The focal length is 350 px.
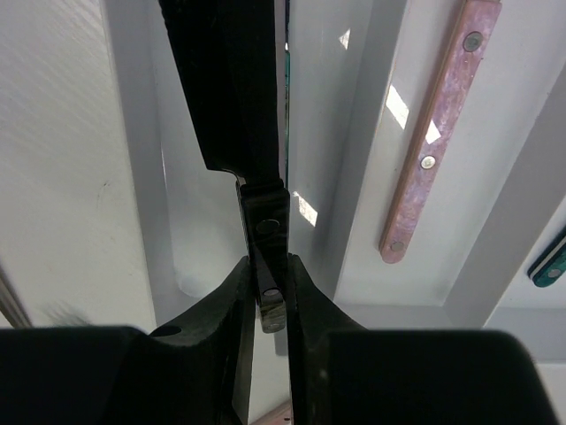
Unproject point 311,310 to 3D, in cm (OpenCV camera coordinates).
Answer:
(0.7, 2.3, 8.5)

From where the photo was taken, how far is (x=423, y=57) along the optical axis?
0.425 ft

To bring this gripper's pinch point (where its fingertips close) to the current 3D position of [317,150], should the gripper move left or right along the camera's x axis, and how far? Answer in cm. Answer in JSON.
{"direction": "right", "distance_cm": 1.9}

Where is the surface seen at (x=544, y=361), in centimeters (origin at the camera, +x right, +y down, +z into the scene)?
(14.6, 8.2, 19.5)

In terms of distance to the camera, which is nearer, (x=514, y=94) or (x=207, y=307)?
(x=207, y=307)

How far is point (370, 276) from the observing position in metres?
0.192

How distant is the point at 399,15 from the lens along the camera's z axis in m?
0.108

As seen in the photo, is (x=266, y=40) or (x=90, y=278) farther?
(x=90, y=278)

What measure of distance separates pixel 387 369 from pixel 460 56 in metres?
0.125

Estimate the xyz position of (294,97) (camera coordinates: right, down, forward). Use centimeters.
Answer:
(0.4, -4.5, 13.6)

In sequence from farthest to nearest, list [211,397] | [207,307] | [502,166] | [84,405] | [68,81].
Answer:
[502,166]
[68,81]
[207,307]
[211,397]
[84,405]

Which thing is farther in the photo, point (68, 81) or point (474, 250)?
point (474, 250)

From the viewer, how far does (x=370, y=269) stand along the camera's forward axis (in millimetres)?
189

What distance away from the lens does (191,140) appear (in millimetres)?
143

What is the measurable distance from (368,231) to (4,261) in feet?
0.605

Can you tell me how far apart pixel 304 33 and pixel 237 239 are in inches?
3.77

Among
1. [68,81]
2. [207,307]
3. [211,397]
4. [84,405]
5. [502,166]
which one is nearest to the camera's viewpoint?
[84,405]

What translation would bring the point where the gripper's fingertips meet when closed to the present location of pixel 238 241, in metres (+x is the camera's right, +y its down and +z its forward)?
(-0.018, -0.006, 0.024)

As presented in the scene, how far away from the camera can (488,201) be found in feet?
0.555

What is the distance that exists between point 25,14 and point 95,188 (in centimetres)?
6.7

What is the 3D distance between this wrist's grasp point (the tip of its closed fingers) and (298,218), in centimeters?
2.9

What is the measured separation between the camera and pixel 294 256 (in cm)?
13.8

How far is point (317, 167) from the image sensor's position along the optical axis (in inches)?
6.06

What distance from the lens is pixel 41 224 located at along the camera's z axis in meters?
0.164

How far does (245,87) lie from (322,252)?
0.118 meters

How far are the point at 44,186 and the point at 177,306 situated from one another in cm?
8.8

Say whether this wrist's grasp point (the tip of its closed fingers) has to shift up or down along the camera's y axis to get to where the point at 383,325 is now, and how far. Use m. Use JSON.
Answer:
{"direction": "down", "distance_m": 0.043}
